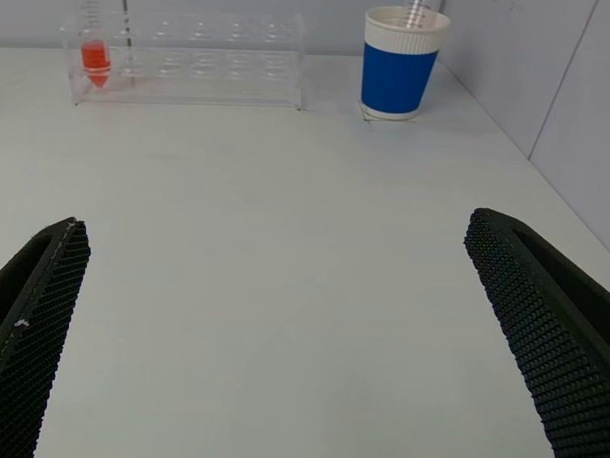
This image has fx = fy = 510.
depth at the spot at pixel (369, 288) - 31.7 cm
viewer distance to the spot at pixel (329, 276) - 32.2 cm
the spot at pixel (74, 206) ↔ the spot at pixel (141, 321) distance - 13.2 cm
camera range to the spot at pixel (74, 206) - 35.5 cm
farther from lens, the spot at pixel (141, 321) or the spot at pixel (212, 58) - the spot at pixel (212, 58)
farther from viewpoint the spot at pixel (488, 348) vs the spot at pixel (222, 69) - the spot at pixel (222, 69)
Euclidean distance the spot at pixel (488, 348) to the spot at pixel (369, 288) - 7.3 cm
